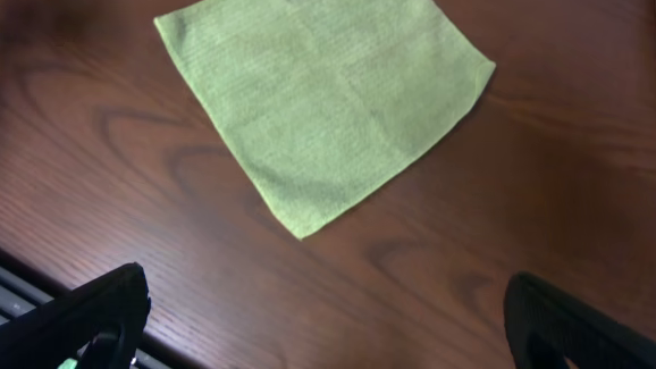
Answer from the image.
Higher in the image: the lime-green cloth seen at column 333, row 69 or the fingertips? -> the lime-green cloth seen at column 333, row 69
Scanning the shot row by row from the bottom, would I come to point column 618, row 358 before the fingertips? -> yes
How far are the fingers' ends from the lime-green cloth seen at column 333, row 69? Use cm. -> 36
